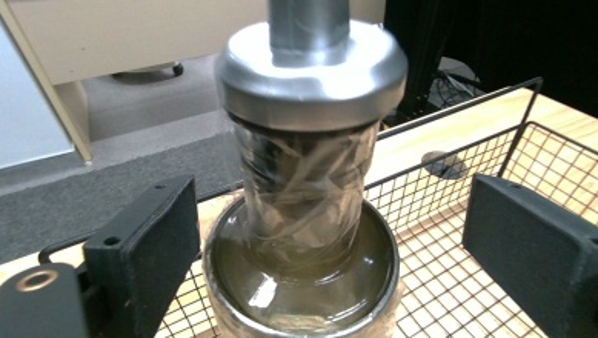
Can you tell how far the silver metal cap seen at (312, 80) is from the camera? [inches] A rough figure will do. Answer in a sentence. The range from the camera to the silver metal cap seen at (312, 80) is 2 in.
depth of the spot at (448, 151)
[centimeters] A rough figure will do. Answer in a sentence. The camera is separated from the spot at (448, 151) by 39 cm.
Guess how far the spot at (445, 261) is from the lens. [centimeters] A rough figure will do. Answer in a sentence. The distance from the camera to the spot at (445, 261) is 28 cm.
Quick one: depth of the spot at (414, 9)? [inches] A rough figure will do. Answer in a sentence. The distance between the lens and the spot at (414, 9) is 50 in.
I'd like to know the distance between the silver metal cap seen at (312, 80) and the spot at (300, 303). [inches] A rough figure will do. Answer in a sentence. The 3D distance between the silver metal cap seen at (312, 80) and the spot at (300, 303) comes to 2 in.
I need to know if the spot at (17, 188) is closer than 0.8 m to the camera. no
